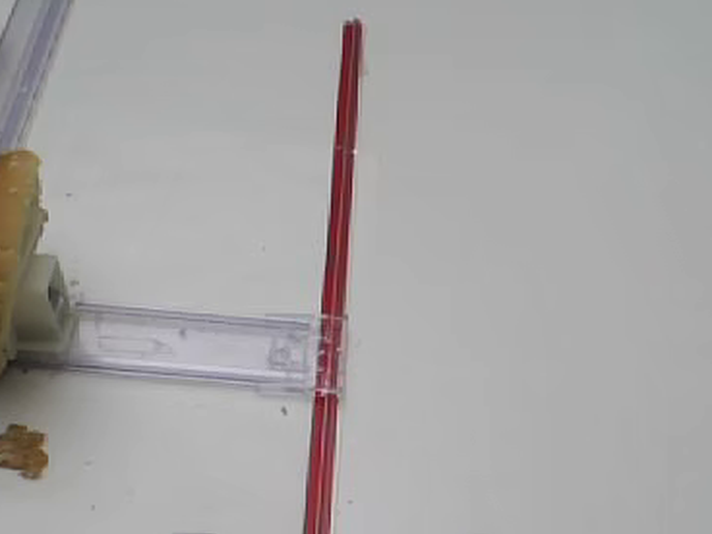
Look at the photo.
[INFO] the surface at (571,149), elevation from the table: 0 mm.
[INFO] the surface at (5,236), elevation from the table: 84 mm.
